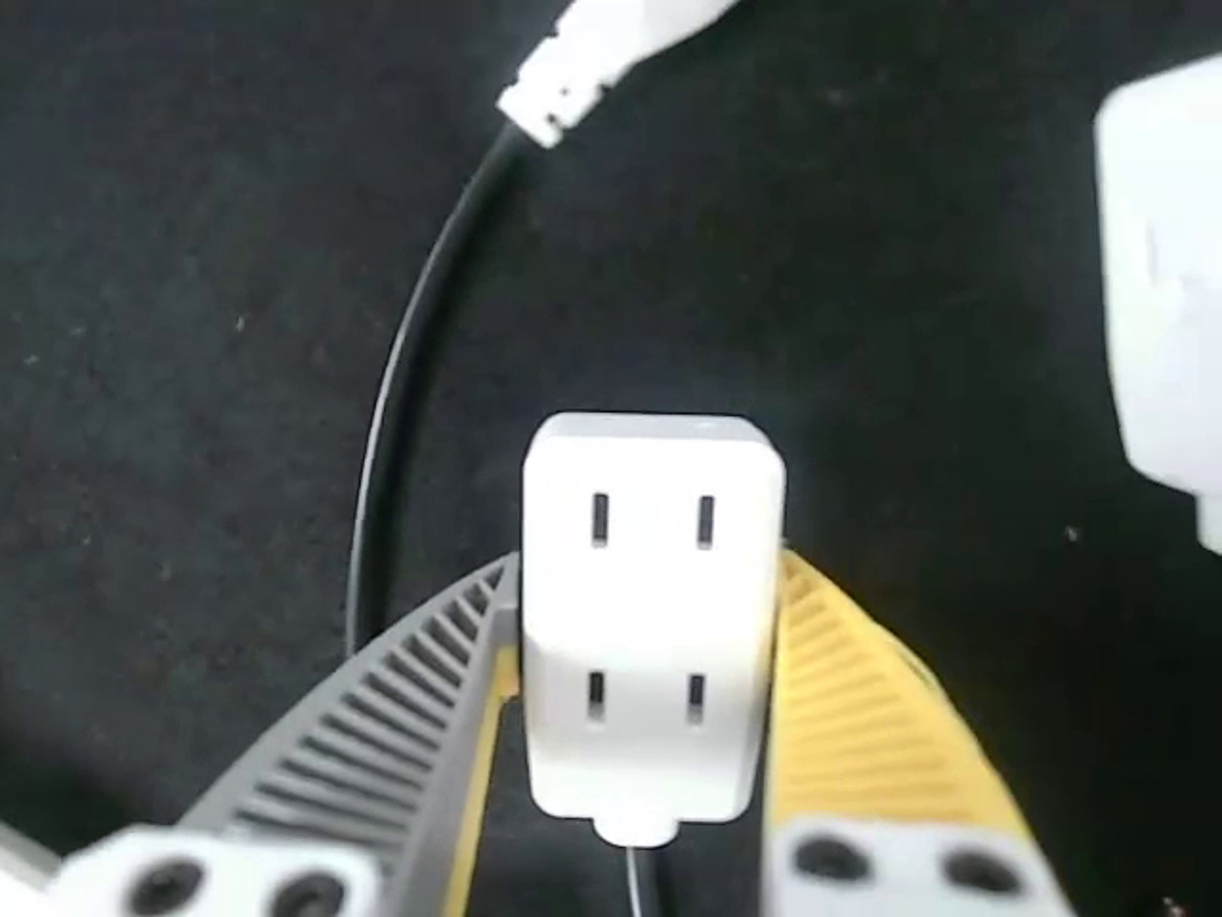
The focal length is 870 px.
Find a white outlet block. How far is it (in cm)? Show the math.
Pixel: (653, 648)
Edges: (639, 847), (656, 416)
Size in the image = √((656 - 639)² + (847 - 416)²) = 431 px
Physical size ≈ 5.7 cm
Depth = focal length × physical size / size in the image = 870 × 5.7 / 431 = 11.5 cm
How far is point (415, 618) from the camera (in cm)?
10.8
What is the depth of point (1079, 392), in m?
0.124
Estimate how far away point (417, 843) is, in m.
0.080
